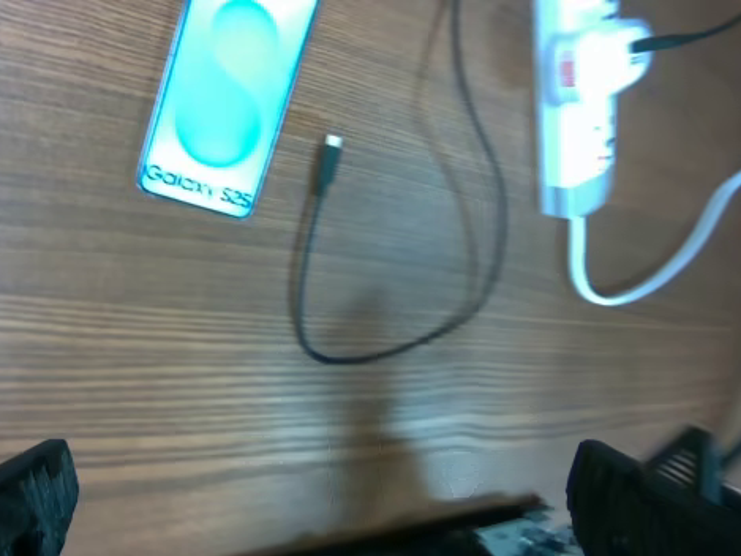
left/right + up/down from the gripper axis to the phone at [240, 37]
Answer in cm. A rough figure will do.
Left: 5 cm, up: 7 cm.
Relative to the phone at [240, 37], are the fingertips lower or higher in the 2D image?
Lower.
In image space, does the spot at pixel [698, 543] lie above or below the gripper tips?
Below.
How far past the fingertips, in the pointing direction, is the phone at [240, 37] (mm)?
250 mm.
